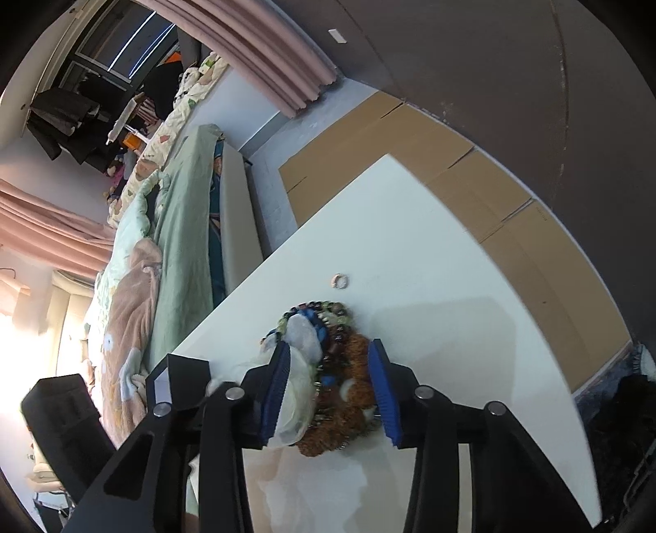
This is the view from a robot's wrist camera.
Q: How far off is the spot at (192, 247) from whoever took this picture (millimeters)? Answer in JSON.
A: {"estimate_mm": 597}
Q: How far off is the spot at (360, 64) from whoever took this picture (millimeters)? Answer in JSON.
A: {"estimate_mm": 882}
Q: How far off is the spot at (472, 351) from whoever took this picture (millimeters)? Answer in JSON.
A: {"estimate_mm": 131}
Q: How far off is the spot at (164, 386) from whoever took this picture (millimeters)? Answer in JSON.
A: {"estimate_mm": 297}
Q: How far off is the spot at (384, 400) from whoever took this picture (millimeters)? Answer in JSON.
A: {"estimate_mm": 84}
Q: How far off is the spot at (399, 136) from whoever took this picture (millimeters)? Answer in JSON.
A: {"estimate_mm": 820}
